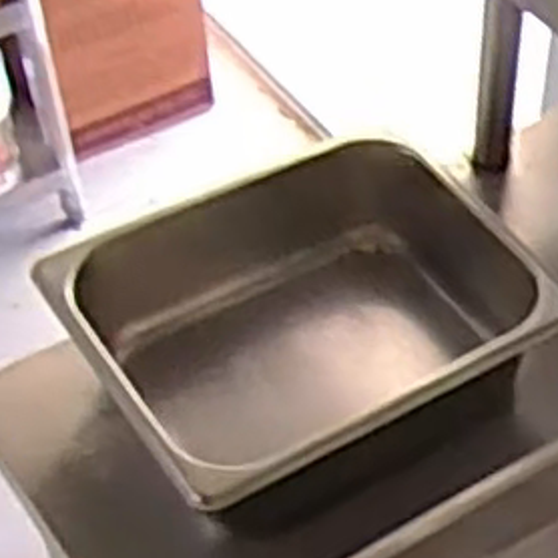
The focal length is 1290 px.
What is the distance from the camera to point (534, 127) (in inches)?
46.10

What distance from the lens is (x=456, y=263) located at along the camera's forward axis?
1.030 metres

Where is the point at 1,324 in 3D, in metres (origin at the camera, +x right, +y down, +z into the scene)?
(-0.421, 0.073, 2.054)

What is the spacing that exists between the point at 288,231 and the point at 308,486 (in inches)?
8.99

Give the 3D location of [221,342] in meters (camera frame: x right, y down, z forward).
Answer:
(-0.045, 0.051, 1.053)

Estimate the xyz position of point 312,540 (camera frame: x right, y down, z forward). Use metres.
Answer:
(0.024, 0.194, 0.951)

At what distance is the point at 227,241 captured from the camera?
3.560ft

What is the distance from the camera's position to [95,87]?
7.234 feet

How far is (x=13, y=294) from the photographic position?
2.071 meters

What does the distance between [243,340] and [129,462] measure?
13.6 centimetres

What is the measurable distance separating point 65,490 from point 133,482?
5.9 centimetres

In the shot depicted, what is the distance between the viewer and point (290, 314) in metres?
1.058

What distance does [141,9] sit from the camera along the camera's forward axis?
2165mm

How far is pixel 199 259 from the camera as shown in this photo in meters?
1.087

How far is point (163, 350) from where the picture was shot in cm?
104.8

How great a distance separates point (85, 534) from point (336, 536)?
0.187m
